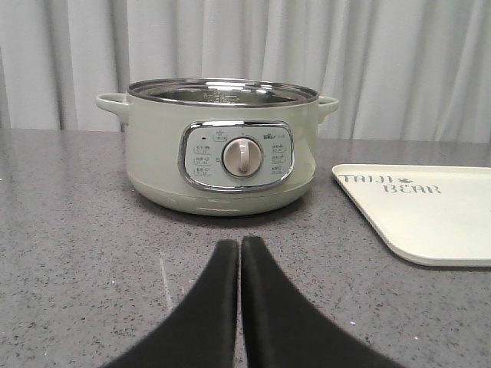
Question: Suppose the image is mirrored so that its top and bottom trade places. Is the tray at x=428, y=211 then on the right or left side?
Answer: right

Question: After exchanging the two side halves of this picture, would the right half contain the tray at x=428, y=211?
Answer: no

